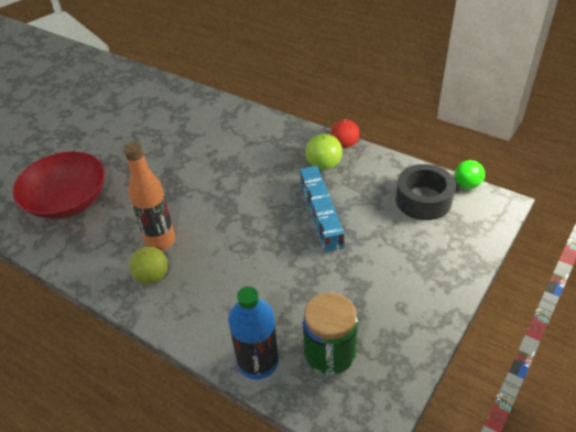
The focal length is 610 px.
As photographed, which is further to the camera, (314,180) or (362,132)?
(362,132)

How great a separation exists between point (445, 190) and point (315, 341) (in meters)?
0.440

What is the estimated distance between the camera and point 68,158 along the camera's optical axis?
4.227ft

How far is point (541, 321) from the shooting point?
2.792 feet

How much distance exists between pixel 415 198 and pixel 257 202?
31.3 centimetres

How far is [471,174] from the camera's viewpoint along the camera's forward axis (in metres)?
1.188

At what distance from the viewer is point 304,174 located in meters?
1.218

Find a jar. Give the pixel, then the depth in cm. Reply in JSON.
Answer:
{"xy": [329, 333], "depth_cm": 87.4}

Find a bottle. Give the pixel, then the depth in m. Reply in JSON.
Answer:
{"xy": [148, 201], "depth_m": 1.057}

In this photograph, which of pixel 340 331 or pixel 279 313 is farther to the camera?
pixel 279 313

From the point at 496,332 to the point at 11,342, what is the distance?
150.4 cm

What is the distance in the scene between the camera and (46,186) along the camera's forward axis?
127.6 centimetres

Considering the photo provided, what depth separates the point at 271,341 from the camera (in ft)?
2.955

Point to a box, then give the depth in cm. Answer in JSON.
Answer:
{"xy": [322, 209], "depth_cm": 114.7}

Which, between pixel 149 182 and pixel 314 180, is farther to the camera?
pixel 314 180

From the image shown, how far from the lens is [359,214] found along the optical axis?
3.919 feet

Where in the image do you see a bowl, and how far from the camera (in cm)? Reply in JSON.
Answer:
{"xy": [60, 184], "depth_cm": 128.7}

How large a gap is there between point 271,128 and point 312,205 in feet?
0.994

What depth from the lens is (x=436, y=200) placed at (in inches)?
45.07

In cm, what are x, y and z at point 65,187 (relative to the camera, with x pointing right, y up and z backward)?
(-47.6, 6.0, -128.3)

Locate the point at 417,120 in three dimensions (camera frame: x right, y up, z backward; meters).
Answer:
(0.544, 0.399, -2.570)
